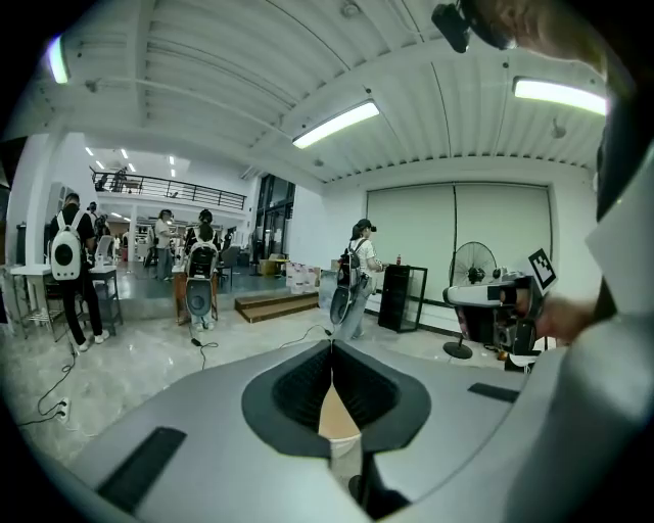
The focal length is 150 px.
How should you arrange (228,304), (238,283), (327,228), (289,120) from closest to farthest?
(289,120) < (228,304) < (238,283) < (327,228)

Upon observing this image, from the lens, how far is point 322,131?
150.6 cm

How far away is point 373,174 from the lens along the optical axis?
2.87m

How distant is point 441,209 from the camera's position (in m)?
2.30

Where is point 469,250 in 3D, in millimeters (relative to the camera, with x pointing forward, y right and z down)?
(1532, 1768, -143)

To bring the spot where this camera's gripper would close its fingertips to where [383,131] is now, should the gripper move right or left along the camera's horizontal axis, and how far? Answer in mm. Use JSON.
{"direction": "right", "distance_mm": 781}

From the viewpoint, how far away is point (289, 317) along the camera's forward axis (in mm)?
2539

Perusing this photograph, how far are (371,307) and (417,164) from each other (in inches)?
114.18

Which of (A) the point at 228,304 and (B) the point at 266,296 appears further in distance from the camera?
(B) the point at 266,296

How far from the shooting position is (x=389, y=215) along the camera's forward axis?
294.5 cm

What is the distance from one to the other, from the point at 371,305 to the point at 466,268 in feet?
6.22

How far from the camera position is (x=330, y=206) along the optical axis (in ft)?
12.24

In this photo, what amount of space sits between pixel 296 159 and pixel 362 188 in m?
1.50

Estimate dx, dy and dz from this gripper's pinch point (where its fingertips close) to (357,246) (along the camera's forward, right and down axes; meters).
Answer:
(1.605, 0.320, -0.228)

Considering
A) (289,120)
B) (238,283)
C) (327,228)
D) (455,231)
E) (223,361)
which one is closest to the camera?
(223,361)

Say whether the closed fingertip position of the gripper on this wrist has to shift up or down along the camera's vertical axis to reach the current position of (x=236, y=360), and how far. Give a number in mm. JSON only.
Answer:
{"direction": "down", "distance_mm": 942}

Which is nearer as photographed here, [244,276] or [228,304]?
[228,304]

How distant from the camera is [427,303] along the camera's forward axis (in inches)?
92.97

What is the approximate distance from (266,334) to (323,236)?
269.0 cm

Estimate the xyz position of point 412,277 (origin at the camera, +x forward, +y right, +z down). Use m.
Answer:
(2.196, 1.294, 0.233)

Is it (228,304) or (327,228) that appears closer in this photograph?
(228,304)

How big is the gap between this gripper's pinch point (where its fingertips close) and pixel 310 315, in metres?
2.78

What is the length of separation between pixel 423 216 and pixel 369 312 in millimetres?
2159

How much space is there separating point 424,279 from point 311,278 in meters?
2.38

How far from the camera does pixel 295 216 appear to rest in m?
4.62

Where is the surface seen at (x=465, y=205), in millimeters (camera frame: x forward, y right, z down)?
(2017, 2322, -955)

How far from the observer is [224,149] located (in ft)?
6.46
